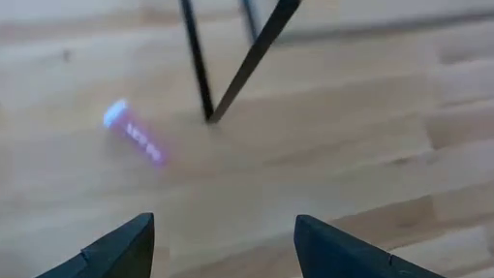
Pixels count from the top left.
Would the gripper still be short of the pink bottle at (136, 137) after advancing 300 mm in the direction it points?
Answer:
No.
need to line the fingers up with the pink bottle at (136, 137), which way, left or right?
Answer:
Left.
